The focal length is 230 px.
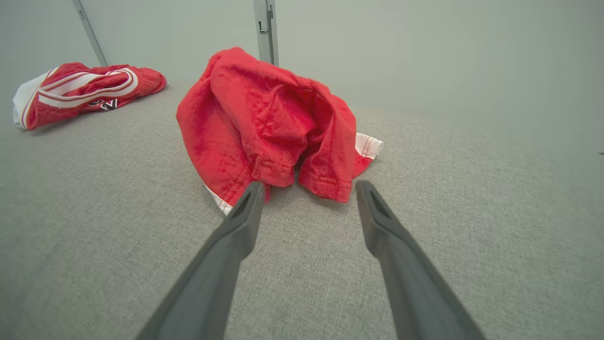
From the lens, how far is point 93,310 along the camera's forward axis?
15.6 centimetres

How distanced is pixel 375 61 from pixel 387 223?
0.63 meters

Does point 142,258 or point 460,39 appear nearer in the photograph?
point 142,258

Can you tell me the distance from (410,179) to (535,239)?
0.10 m

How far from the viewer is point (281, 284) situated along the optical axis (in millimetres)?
156

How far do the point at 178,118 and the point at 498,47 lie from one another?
2.132 ft

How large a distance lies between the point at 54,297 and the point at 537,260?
0.36 m

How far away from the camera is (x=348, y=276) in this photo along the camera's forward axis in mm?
157

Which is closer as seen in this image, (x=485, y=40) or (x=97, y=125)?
(x=97, y=125)

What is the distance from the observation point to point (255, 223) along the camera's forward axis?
0.09 metres

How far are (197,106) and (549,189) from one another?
13.14 inches

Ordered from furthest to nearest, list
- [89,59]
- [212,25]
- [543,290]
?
1. [89,59]
2. [212,25]
3. [543,290]

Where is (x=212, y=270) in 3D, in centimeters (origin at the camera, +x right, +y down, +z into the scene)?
(-2.5, 2.8, 6.4)

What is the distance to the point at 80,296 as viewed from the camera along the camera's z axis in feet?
0.53

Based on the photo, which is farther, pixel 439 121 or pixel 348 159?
pixel 439 121

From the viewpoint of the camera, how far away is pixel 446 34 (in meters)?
0.52

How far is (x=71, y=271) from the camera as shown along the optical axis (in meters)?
0.18

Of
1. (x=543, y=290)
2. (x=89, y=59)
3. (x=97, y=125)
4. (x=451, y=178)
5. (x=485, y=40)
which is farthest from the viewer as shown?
(x=89, y=59)

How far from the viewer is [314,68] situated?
0.69 meters

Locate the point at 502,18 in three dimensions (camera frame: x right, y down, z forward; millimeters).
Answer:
(417, -313, 461)

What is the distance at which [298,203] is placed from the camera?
0.665 ft

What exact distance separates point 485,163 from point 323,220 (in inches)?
7.93

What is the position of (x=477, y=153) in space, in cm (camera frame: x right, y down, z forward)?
(20.5, -1.9, 26.9)
